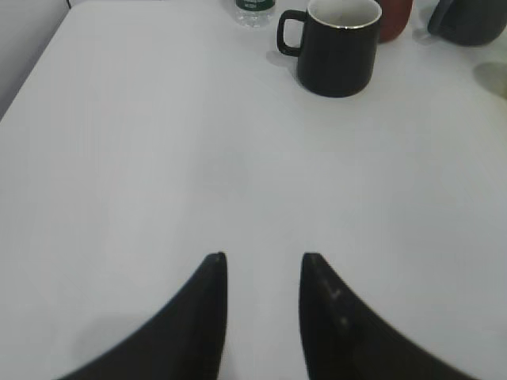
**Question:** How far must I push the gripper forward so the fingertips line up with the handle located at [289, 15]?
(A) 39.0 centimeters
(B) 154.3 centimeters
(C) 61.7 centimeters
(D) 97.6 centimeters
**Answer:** (A)

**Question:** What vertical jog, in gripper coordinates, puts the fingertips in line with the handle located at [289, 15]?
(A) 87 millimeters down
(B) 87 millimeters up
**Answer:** (B)

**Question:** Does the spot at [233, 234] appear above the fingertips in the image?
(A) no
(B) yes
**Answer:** (B)

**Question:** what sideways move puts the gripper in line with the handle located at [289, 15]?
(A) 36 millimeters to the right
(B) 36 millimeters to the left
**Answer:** (A)

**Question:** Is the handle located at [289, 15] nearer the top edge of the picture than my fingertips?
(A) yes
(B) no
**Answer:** (A)

